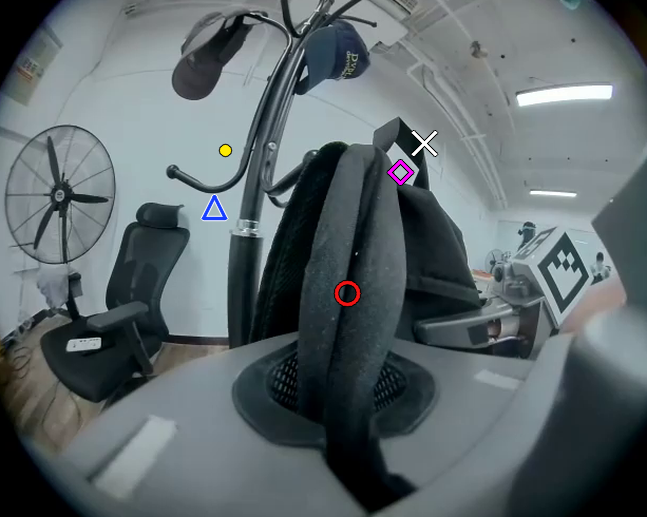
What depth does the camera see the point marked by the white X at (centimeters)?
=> 152.6cm, roughly.
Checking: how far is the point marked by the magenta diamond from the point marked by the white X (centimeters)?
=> Straight line: 72.6cm.
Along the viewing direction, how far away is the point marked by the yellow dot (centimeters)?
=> Depth: 82.0cm.
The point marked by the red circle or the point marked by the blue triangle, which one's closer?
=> The point marked by the red circle is closer.
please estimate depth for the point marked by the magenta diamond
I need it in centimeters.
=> Maybe 145.5cm.
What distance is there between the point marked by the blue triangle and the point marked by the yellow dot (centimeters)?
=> Close to 38.5cm.
